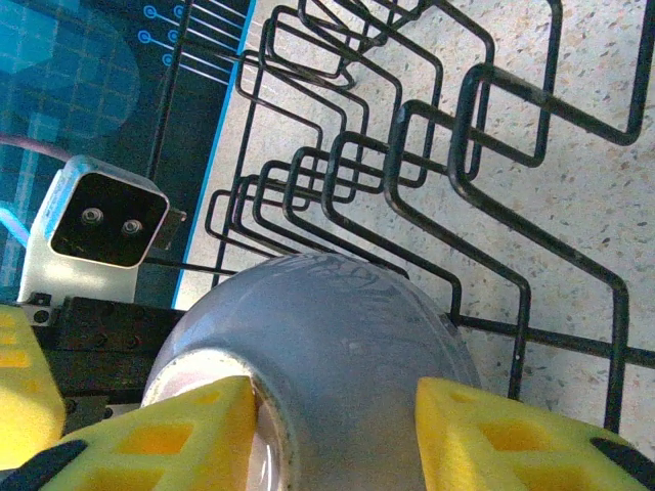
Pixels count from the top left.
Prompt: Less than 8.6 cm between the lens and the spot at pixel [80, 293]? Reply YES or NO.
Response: NO

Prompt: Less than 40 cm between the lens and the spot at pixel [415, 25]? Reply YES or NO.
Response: YES

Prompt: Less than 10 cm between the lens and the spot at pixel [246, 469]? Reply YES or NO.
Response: YES

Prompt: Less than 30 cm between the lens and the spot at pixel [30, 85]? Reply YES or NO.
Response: NO

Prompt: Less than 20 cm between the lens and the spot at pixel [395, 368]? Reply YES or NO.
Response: YES

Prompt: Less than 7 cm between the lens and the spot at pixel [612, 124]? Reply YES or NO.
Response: NO

